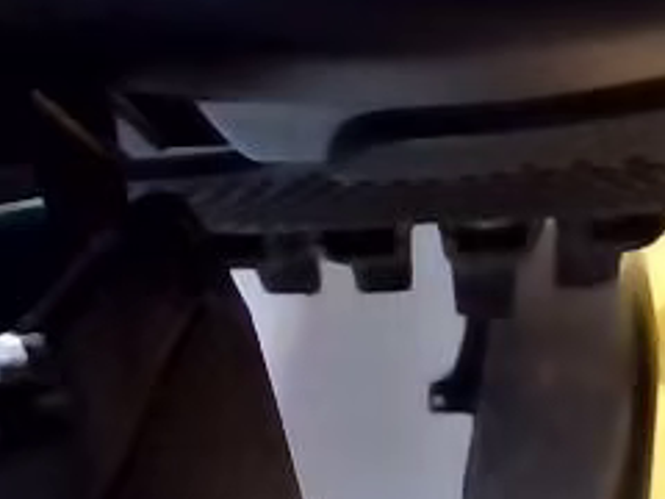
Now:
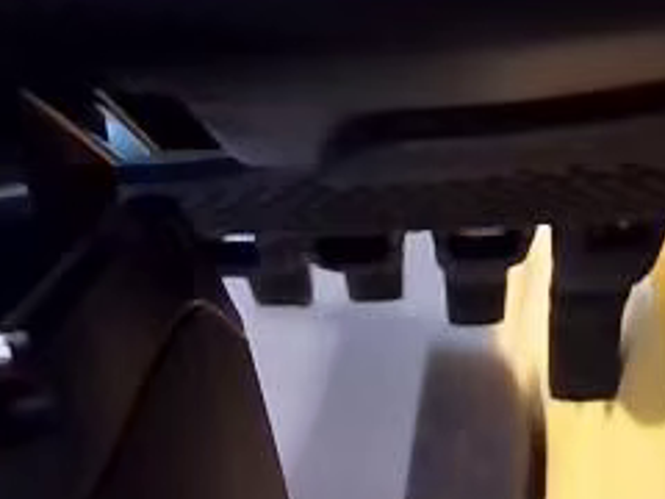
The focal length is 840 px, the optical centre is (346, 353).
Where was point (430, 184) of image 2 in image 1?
on the gripper
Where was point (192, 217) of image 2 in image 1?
on the gripper
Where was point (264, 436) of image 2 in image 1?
on the gripper
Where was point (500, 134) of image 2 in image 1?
on the gripper
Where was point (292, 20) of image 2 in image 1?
on the gripper
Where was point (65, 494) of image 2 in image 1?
on the gripper
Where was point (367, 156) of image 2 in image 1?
on the gripper
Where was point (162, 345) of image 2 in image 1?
on the gripper
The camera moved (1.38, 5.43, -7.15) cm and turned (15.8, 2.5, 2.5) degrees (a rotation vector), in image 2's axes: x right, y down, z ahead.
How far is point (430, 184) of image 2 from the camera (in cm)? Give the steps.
Same point in image 1: it moves with the camera, so can't triangulate
Estimated depth ≈ 6.8 cm
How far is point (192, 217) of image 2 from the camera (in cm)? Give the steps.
Same point in image 1: it moves with the camera, so can't triangulate
Estimated depth ≈ 7.3 cm
